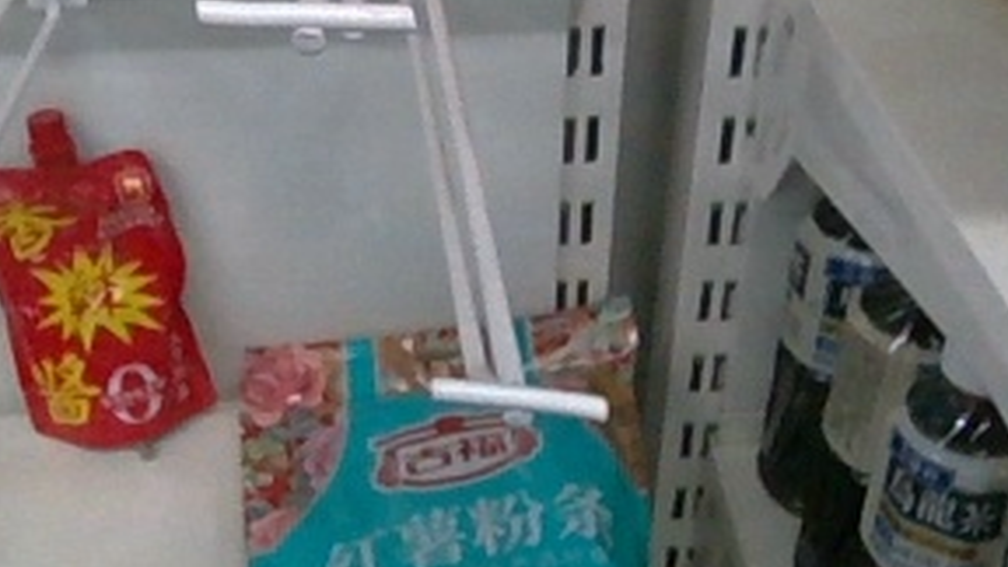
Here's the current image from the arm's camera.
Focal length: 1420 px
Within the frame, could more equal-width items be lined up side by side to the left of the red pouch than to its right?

no

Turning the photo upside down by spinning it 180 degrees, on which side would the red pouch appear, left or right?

right

